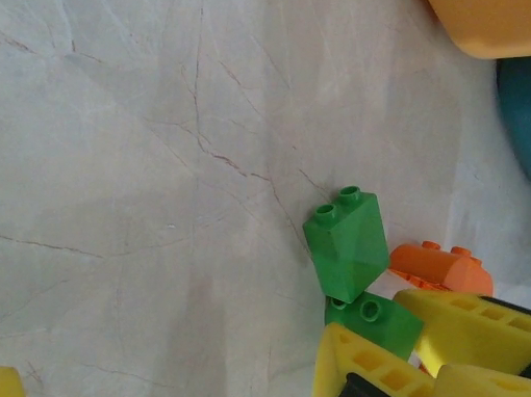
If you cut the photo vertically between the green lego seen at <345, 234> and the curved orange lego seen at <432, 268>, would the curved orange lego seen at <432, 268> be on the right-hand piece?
Yes
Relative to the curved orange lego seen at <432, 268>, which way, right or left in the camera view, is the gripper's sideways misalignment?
Left
